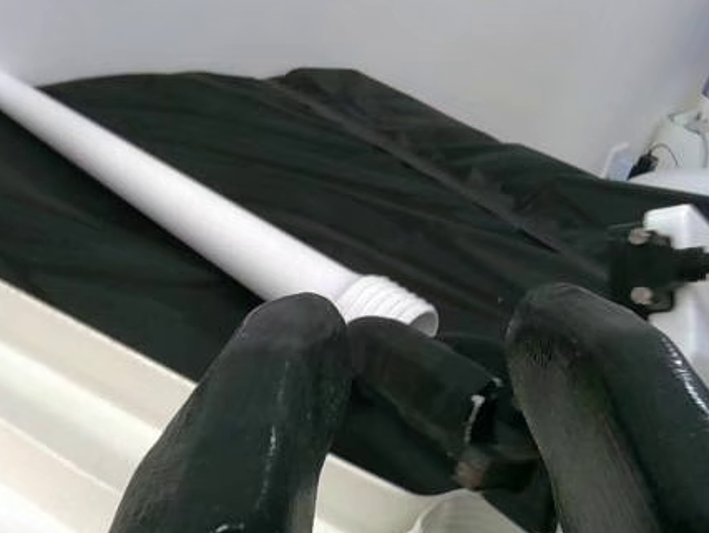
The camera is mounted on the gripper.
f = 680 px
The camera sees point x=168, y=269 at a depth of 39.3 cm.
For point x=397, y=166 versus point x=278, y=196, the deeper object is point x=397, y=166.
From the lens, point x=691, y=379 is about 6.9 cm away.
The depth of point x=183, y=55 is 61.9 cm.
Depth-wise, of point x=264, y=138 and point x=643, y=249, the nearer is point x=643, y=249.
